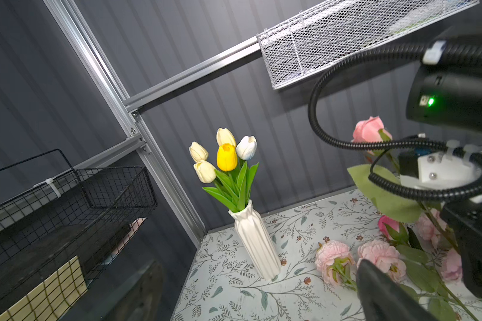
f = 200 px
Determine if the end effector, advanced 200 millimeters along its pointing direction, would still be short of the white ribbed vase. -> Yes
What's the sideways correction so the jaws line up with the white ribbed vase? Use mm. Leave out the unit. Positive means right. -> -14
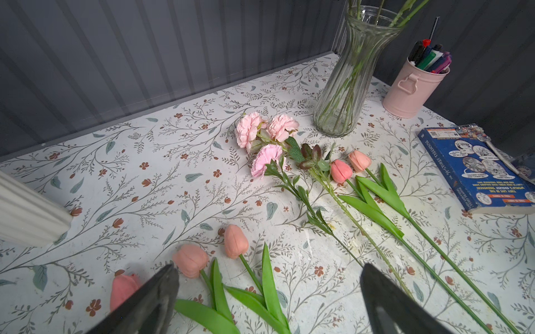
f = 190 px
Determine if the end effector, advanced 60 millimeters along its pointing direction, would still be short of the white vase. -> Yes
What's the sideways correction so the jaws line up with the white vase? Use mm. Leave out the unit. Use signs: + is right. -> -303
